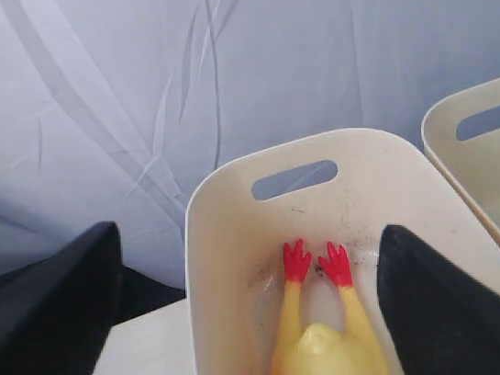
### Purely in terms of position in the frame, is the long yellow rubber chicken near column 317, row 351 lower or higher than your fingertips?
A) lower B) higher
A

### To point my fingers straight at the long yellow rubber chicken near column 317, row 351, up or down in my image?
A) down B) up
A

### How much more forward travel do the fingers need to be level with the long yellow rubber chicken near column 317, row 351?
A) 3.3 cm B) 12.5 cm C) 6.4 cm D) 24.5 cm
B

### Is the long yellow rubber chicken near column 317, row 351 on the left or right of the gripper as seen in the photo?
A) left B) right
B

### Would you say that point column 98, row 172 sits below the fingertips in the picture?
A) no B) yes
A

